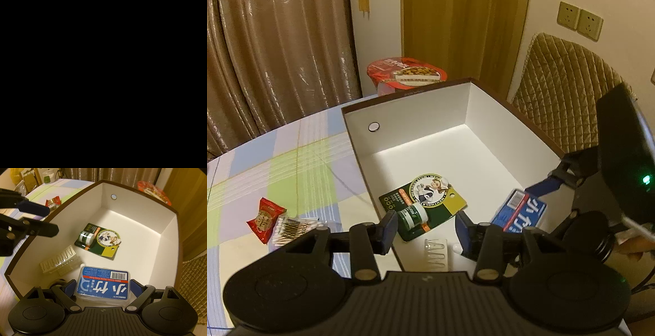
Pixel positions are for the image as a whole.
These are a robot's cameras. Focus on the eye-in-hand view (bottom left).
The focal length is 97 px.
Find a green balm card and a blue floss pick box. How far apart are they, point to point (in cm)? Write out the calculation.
Green balm card: pixel (98, 240), depth ≈ 26.0 cm
Blue floss pick box: pixel (103, 284), depth ≈ 12.9 cm
Gap in the image plane ≈ 8.4 cm
Depth gap = 26.0 - 12.9 = 13.1 cm
Total distance = √(gap in the image plane² + depth gap²) = √(8.4² + 13.1²) = 15.6 cm
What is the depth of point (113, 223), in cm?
29.2
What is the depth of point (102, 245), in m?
0.25
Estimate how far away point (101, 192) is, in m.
0.26
